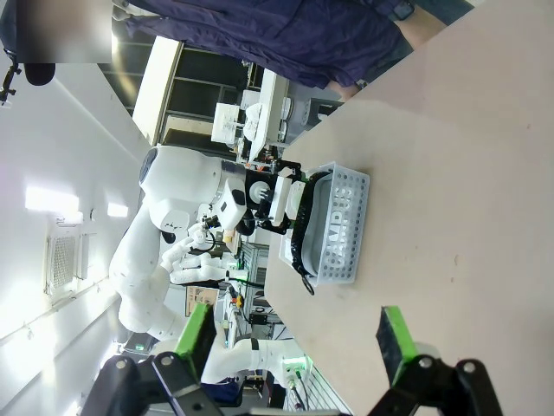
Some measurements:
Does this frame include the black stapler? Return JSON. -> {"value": false}
Find the basket and give the pixel. Return JSON. -> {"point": [339, 227]}
camera distance: the spot at pixel (422, 71) less than the spot at pixel (224, 115)? Return JSON. -> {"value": true}
In this picture, how far from the camera is the spot at pixel (267, 25)? Report lengths in mm. Roughly is fine. Return JSON. -> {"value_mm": 552}
